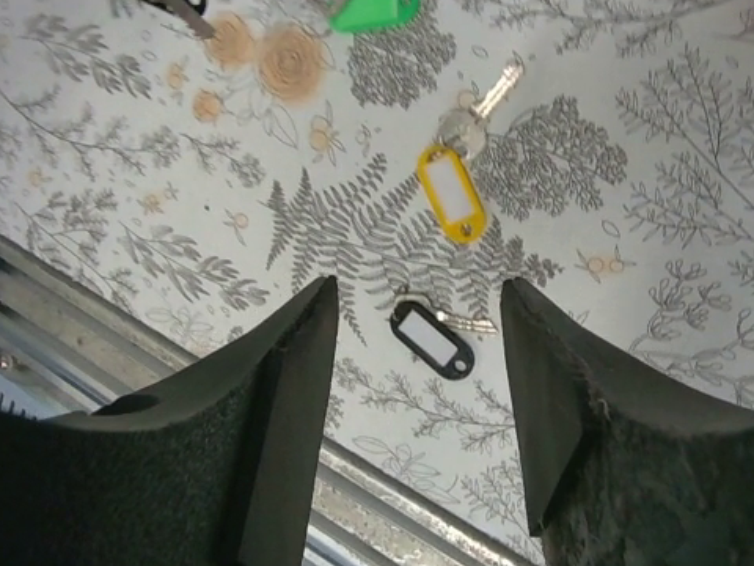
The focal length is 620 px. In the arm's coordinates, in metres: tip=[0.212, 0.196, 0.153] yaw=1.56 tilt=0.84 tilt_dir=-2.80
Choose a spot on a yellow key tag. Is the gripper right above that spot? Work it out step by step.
Yellow key tag: at (446, 183)
Going straight down, the gripper lands at: (536, 224)
Gap right in the picture ≈ -0.042 m
Gap up in the picture ≈ 0.019 m
Picture right, in the arm's axes = (cos(yaw), sin(yaw)) = (cos(1.56), sin(1.56)) = (0.011, 1.000)
Picture up, in the arm's axes = (-sin(yaw), cos(yaw)) = (-1.000, 0.011)
Move = gap right × picture right + gap up × picture up = -0.042 × (0.011, 1.000) + 0.019 × (-1.000, 0.011) = (-0.019, -0.042) m
Target = tip + move = (0.212, 0.196) + (-0.019, -0.042) = (0.193, 0.154) m
Length of the move = √((-0.019)² + (-0.042)²) = 0.046 m
Lined up (within 0.02 m)? 0.046 ≥ 0.02, so no
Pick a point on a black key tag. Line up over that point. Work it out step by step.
Black key tag: at (415, 324)
Going straight down, the gripper lands at: (536, 224)
Gap right in the picture ≈ -0.058 m
Gap up in the picture ≈ -0.052 m
Picture right, in the arm's axes = (cos(yaw), sin(yaw)) = (cos(1.56), sin(1.56)) = (0.011, 1.000)
Picture up, in the arm's axes = (-sin(yaw), cos(yaw)) = (-1.000, 0.011)
Move = gap right × picture right + gap up × picture up = -0.058 × (0.011, 1.000) + (-0.052) × (-1.000, 0.011) = (0.051, -0.059) m
Target = tip + move = (0.212, 0.196) + (0.051, -0.059) = (0.263, 0.137) m
Length of the move = √(0.051² + (-0.059)²) = 0.078 m
Lined up already (within 0.02 m)? 0.078 ≥ 0.02, so no
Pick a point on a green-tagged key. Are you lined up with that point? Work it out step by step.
Green-tagged key: at (380, 5)
Going straight down, the gripper lands at: (536, 224)
Gap right in the picture ≈ -0.074 m
Gap up in the picture ≈ 0.102 m
Picture right, in the arm's axes = (cos(yaw), sin(yaw)) = (cos(1.56), sin(1.56)) = (0.011, 1.000)
Picture up, in the arm's axes = (-sin(yaw), cos(yaw)) = (-1.000, 0.011)
Move = gap right × picture right + gap up × picture up = -0.074 × (0.011, 1.000) + 0.102 × (-1.000, 0.011) = (-0.103, -0.073) m
Target = tip + move = (0.212, 0.196) + (-0.103, -0.073) = (0.109, 0.123) m
Length of the move = √((-0.103)² + (-0.073)²) = 0.126 m
Lined up (within 0.02 m)? 0.126 ≥ 0.02, so no
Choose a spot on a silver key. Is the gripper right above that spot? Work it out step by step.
Silver key: at (461, 126)
Going straight down, the gripper lands at: (536, 224)
Gap right in the picture ≈ -0.035 m
Gap up in the picture ≈ 0.045 m
Picture right, in the arm's axes = (cos(yaw), sin(yaw)) = (cos(1.56), sin(1.56)) = (0.011, 1.000)
Picture up, in the arm's axes = (-sin(yaw), cos(yaw)) = (-1.000, 0.011)
Move = gap right × picture right + gap up × picture up = -0.035 × (0.011, 1.000) + 0.045 × (-1.000, 0.011) = (-0.045, -0.035) m
Target = tip + move = (0.212, 0.196) + (-0.045, -0.035) = (0.167, 0.161) m
Length of the move = √((-0.045)² + (-0.035)²) = 0.057 m
Lined up (within 0.02 m)? 0.057 ≥ 0.02, so no
